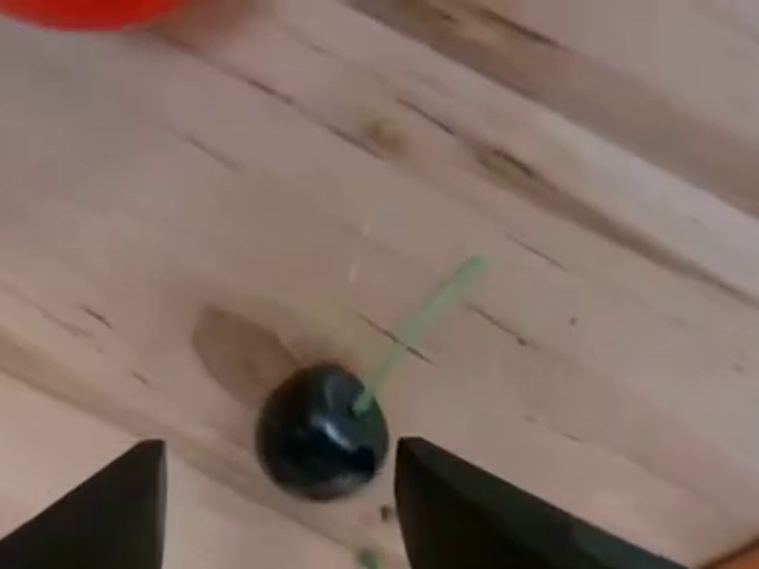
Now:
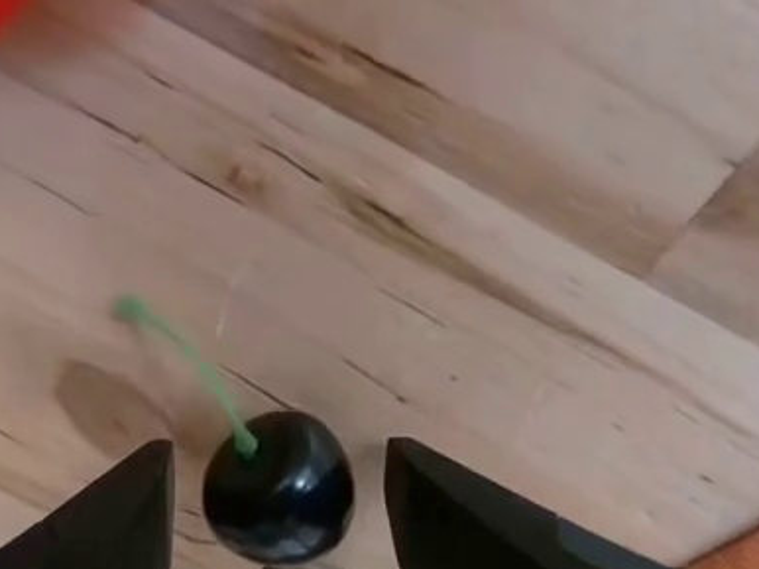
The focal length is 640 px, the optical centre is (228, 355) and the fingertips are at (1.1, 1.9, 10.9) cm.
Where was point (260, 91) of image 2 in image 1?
[404, 54]
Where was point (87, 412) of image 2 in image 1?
[220, 356]
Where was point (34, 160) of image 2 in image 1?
[194, 122]
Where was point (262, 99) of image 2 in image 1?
[406, 61]
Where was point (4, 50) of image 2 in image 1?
[175, 25]
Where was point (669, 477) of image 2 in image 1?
out of view
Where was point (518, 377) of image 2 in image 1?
[637, 319]
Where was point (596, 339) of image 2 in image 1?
[719, 280]
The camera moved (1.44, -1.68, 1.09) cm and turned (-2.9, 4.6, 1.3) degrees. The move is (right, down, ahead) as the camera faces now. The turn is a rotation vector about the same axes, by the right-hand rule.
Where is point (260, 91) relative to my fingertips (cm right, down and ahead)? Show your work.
Match in image 1: (404, 54)
Lens distortion: small
Without the rotation = (404, 54) rotated by (2.9, -4.6, -1.3) degrees = (346, 16)
Shift in x = 346 − 260 = 86 px
Pixels from centre = 346 − 228 = 118 px
Depth = (focal length × move right − pixels from centre × move ahead) / shift = (640 × 1.44 − 118 × 1.09) / 86 = (921.6 − 128.62) / 86 = 792.98 / 86 = 9.2 cm
Right of the camera = (x − centre x) × depth / focal length = (260 − 228) × 9.2 / 640 = 0.5 cm
Down from the camera = (y − centre y) × depth / focal length = (91 − 355) × 9.2 / 640 = -3.8 cm
From the fingertips = (right, down, depth) − fingertips = (0.5, -3.8, 9.2) − (1.1, 1.9, 10.9) = (-0.6, -5.7, -1.7) cm
Between the fingers? no
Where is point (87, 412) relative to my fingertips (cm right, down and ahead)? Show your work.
Match in image 1: (220, 356)
Lens distortion: small
Without the rotation = (220, 356) rotated by (2.9, -4.6, -1.3) degrees = (168, 324)
Shift in y = 324 − 412 = -88 px
Pixels from centre = 324 − 355 = -31 px
Depth = (focal length × move down − pixels from centre × move ahead) / shift = (640 × (-1.68) − (-31) × 1.09) / (-88) = (-1075.2 − (-33.79)) / (-88) = -1041.41 / (-88) = 11.8 cm
Right of the camera = (x − centre x) × depth / focal length = (87 − 228) × 11.8 / 640 = -2.6 cm
Down from the camera = (y − centre y) × depth / focal length = (412 − 355) × 11.8 / 640 = 1.1 cm
From the fingertips = (right, down, depth) − fingertips = (-2.6, 1.1, 11.8) − (1.1, 1.9, 10.9) = (-3.7, -0.8, 0.9) cm
Between the fingers? maybe
